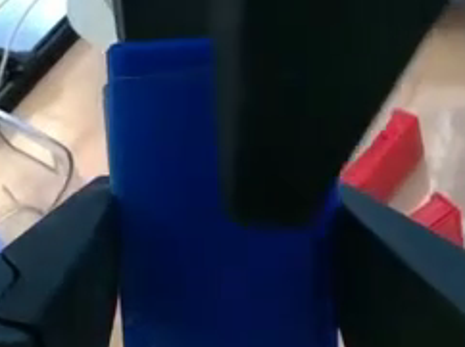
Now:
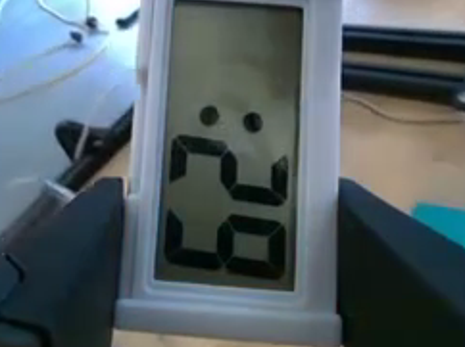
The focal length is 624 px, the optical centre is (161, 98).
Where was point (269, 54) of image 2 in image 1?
moved
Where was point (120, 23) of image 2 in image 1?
out of view
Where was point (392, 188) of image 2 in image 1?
hidden
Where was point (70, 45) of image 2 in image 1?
out of view
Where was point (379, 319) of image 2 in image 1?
on the gripper
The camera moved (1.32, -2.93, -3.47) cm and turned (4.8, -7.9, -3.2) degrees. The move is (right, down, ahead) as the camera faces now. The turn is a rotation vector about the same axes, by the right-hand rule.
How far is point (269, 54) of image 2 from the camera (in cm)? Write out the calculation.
Same point in image 1: it moved, so can't triangulate
Depth by eye ≈ 10.6 cm
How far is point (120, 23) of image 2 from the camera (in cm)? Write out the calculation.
Same point in image 1: out of view, so can't triangulate
Depth by eye ≈ 311.8 cm
